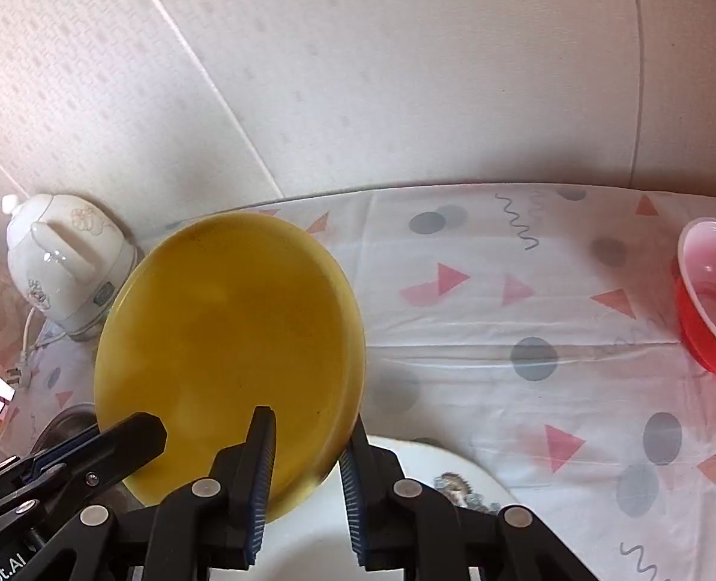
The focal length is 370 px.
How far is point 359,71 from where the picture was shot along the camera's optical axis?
0.906 ft

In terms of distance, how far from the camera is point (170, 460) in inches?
5.10

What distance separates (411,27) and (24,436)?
0.62 metres

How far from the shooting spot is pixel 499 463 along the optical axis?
0.591 ft

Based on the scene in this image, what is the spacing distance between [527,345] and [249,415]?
172mm

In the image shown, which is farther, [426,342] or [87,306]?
[87,306]

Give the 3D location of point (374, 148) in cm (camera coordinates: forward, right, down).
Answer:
(33.9, 1.9, -13.7)

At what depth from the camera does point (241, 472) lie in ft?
0.26

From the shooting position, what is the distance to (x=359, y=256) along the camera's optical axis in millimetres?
306

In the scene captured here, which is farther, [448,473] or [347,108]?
[347,108]

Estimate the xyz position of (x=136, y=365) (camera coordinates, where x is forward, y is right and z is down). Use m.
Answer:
(0.140, -0.097, 0.032)

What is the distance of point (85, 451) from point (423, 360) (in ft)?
0.64

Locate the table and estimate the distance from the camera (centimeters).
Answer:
[473,400], 20.7 centimeters

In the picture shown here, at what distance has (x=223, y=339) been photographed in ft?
0.52

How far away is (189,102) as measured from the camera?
0.30m

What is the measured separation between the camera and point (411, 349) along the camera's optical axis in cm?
24.1

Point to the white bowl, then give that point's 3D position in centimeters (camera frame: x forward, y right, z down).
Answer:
(330, 577), at (15.0, -0.9, 14.9)

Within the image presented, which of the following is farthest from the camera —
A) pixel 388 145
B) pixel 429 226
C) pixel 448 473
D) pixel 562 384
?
pixel 388 145

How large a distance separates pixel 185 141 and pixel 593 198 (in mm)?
404
